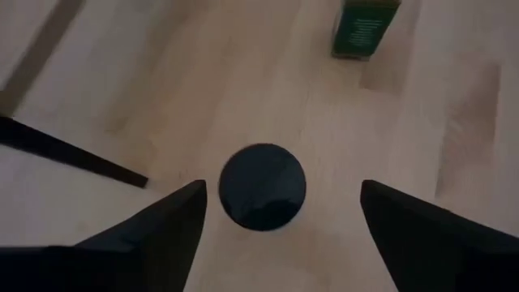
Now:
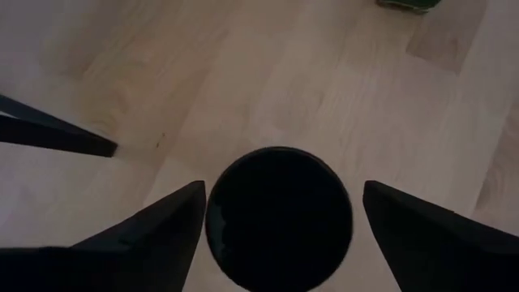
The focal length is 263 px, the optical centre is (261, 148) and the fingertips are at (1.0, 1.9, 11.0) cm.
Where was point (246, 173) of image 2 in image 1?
[242, 164]
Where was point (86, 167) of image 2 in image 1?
[125, 197]
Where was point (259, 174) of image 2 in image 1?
[249, 165]
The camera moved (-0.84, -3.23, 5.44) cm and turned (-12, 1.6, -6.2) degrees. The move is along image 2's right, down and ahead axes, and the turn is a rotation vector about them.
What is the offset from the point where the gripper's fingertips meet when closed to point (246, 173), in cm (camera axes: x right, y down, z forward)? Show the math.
In image 1: (242, 164)
Lens distortion: small
With the camera's turn undone = (242, 164) rotated by (12, -1.6, 6.2) degrees = (236, 106)
Shift in y = 106 - 173 = -67 px
Pixels from centre = 106 - 148 = -42 px
Depth = (focal length * move down - pixels from centre * move ahead) / shift = (263 * (-3.23) - (-42) * 5.44) / (-67) = (-849.49 - (-228.48)) / (-67) = -621.01 / (-67) = 9.3 cm
Right of the camera = (x - centre x) * depth / focal length = (246 - 261) * 9.3 / 263 = -0.5 cm
Down from the camera = (y - centre y) * depth / focal length = (173 - 148) * 9.3 / 263 = 0.9 cm
Offset = (right, down, depth) - fingertips = (-0.5, 0.9, 9.3) - (1.0, 1.9, 11.0) = (-1.5, -1.0, -1.7) cm
Would closing now pinch that exact spot? maybe
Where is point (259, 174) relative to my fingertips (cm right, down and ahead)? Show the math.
In image 1: (249, 165)
Lens distortion: small
With the camera's turn undone = (249, 165) rotated by (12, -1.6, 6.2) degrees = (243, 108)
Shift in y = 108 - 174 = -66 px
Pixels from centre = 108 - 148 = -40 px
Depth = (focal length * move down - pixels from centre * move ahead) / shift = (263 * (-3.23) - (-40) * 5.44) / (-66) = (-849.49 - (-217.6)) / (-66) = -631.89 / (-66) = 9.6 cm
Right of the camera = (x - centre x) * depth / focal length = (259 - 261) * 9.6 / 263 = -0.1 cm
Down from the camera = (y - centre y) * depth / focal length = (174 - 148) * 9.6 / 263 = 0.9 cm
Offset = (right, down, depth) - fingertips = (-0.1, 0.9, 9.6) - (1.0, 1.9, 11.0) = (-1.1, -1.0, -1.4) cm
Would closing now pinch that exact spot? maybe
